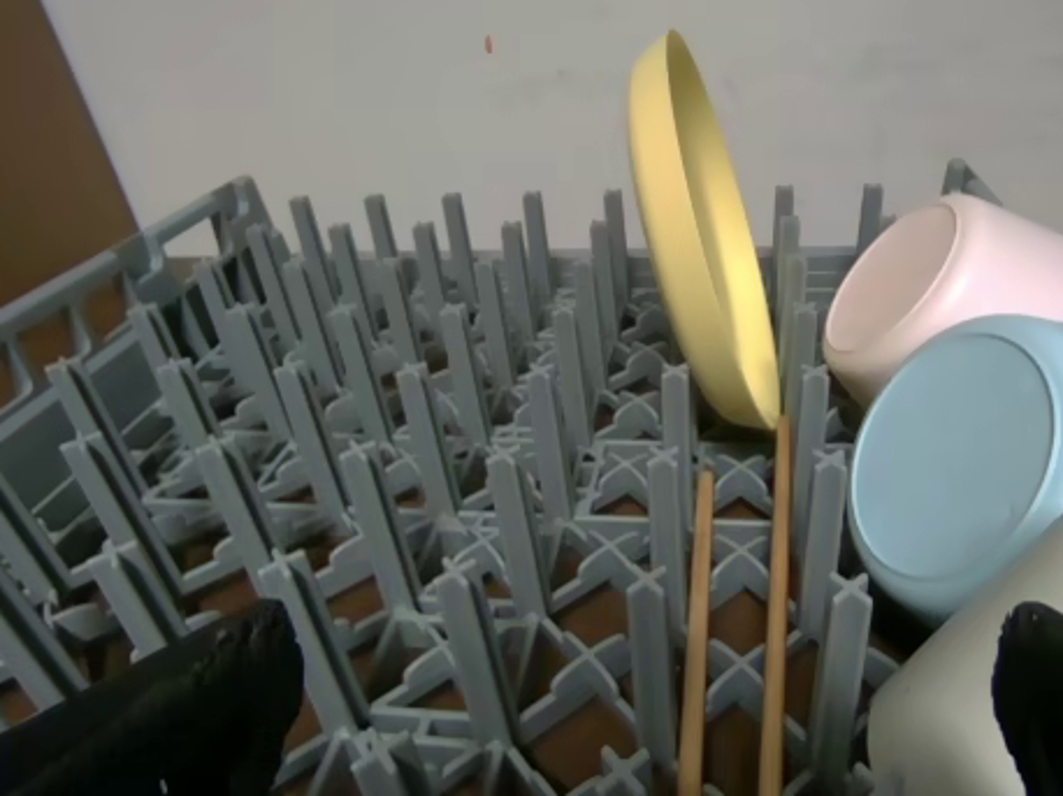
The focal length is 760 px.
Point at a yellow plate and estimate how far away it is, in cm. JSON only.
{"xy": [720, 339], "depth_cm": 28.4}
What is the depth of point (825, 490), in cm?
23.9
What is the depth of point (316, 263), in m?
0.516
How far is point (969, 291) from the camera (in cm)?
29.5
